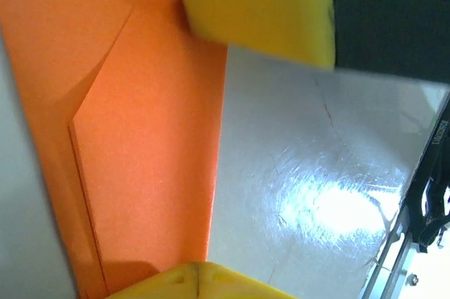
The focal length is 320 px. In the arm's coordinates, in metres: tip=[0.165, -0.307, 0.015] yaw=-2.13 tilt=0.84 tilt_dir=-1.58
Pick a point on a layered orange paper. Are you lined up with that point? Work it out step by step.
Layered orange paper: pixel (110, 67)
Going straight down, the gripper lands at: (189, 275)
Error right in the image ≈ -0.027 m
Error up in the image ≈ 0.058 m
Image right, in the arm's axes = (cos(yaw), sin(yaw)) = (cos(-2.13), sin(-2.13)) = (-0.531, -0.848)
Image up, in the arm's axes = (-sin(yaw), cos(yaw)) = (0.848, -0.531)
Move = error right × image right + error up × image up = -0.027 × (-0.531, -0.848) + 0.058 × (0.848, -0.531) = (0.064, -0.008) m
Goal = tip + move = (0.165, -0.307) + (0.064, -0.008) = (0.229, -0.315) m
Length of the move = √(0.064² + (-0.008)²) = 0.064 m
Lined up (within 0.02 m)? 0.064 ≥ 0.02, so no
